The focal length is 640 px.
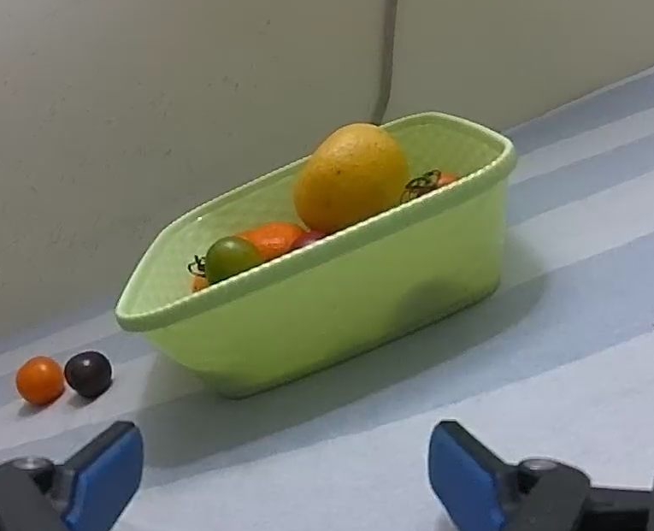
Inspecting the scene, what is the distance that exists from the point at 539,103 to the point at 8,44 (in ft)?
1.422

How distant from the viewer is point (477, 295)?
0.809 feet

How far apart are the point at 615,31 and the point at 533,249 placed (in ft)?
0.970

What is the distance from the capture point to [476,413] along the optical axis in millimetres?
188

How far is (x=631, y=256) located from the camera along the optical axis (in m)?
0.227

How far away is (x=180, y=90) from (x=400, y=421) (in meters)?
0.358

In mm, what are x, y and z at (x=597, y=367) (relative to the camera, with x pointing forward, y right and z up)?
(181, 83, -31)

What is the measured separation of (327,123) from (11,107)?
0.264 metres

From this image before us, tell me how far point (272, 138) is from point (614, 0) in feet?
0.988

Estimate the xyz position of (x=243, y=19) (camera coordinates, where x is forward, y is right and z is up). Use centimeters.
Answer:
(45.3, -6.1, 18.7)

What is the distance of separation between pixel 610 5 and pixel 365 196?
303 mm

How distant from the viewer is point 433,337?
238 mm

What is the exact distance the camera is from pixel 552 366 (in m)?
0.192

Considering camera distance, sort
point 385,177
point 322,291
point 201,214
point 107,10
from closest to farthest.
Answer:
point 322,291 → point 385,177 → point 201,214 → point 107,10

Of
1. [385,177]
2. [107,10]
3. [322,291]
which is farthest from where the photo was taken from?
[107,10]

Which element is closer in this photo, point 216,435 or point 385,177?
point 216,435

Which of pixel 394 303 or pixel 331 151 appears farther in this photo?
pixel 331 151

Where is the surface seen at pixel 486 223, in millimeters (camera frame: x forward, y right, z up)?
(230, 59, 16)

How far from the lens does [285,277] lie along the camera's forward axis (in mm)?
220

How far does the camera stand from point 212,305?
0.730 feet

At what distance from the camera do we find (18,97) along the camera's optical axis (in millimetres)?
472

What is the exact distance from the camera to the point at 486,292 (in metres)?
0.247

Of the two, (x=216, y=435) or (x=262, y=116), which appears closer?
(x=216, y=435)
